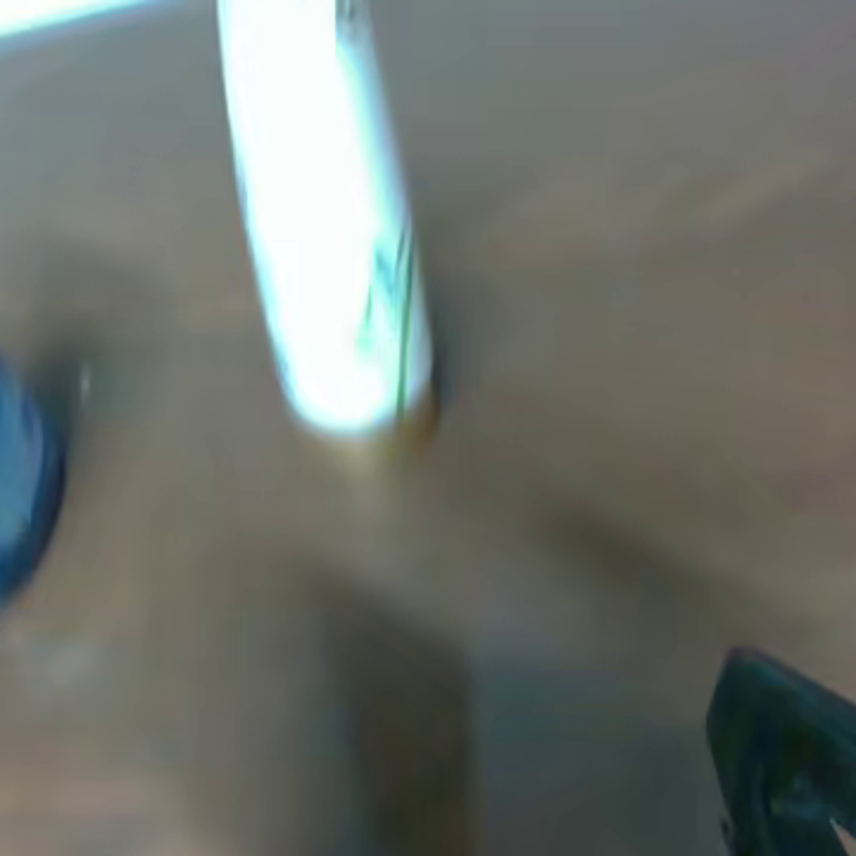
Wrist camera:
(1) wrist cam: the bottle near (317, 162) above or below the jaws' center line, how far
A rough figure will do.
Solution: 0.05 m up
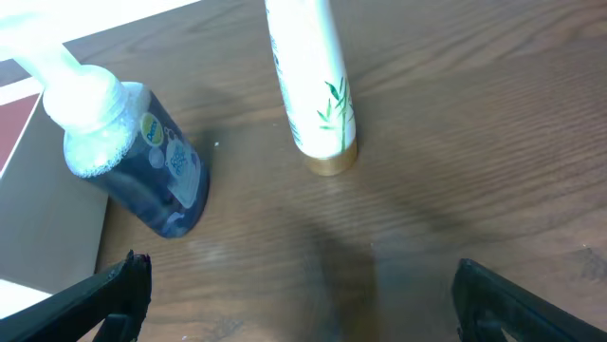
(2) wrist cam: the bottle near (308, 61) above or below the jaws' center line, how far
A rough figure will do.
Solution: 0.05 m up
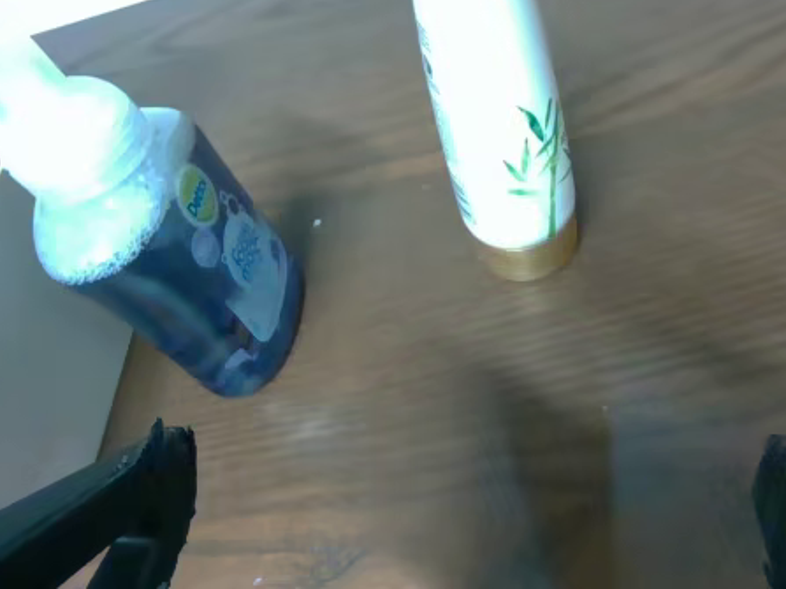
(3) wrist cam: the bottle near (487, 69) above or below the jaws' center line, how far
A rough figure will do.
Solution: 0.05 m up
